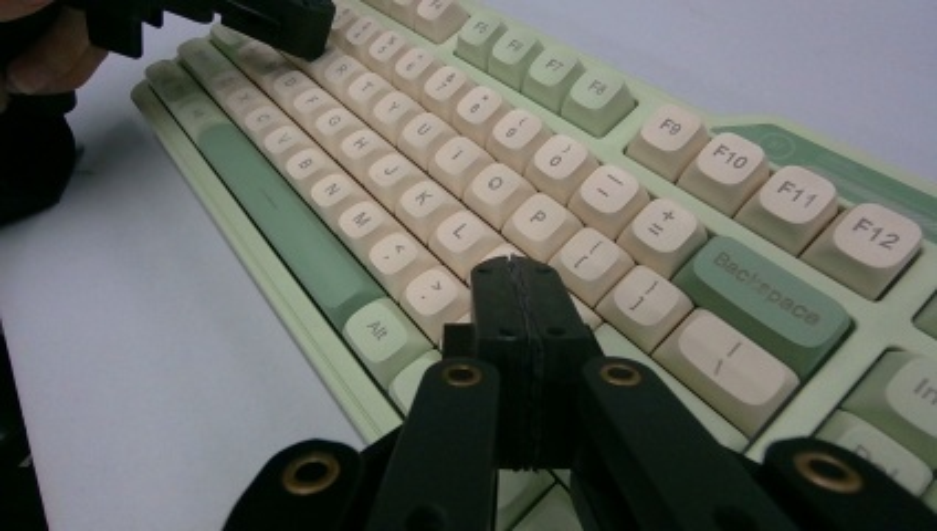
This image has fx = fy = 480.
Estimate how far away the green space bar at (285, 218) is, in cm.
16.3
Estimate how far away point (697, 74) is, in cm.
20.3
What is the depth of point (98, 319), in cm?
19.3
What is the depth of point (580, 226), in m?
0.139
